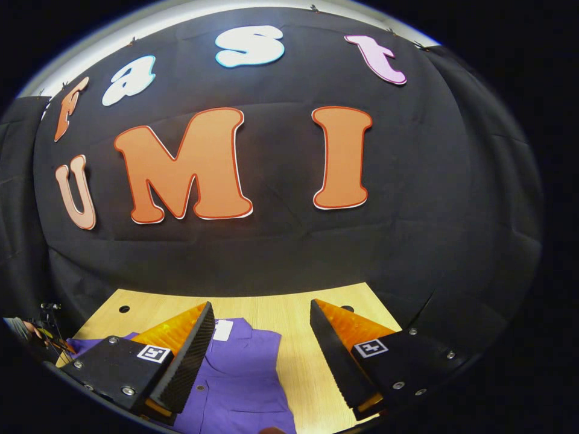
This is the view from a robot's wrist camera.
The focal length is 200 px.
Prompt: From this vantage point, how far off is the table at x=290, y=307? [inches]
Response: About 23.3 inches.

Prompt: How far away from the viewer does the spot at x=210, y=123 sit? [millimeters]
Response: About 357 millimeters.

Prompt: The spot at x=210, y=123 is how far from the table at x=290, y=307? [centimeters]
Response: About 65.3 centimeters.

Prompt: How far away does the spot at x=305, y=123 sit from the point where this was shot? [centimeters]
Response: About 39.5 centimeters.

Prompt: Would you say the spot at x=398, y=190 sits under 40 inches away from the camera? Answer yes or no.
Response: Yes.

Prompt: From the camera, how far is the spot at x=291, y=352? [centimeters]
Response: About 39.6 centimeters.

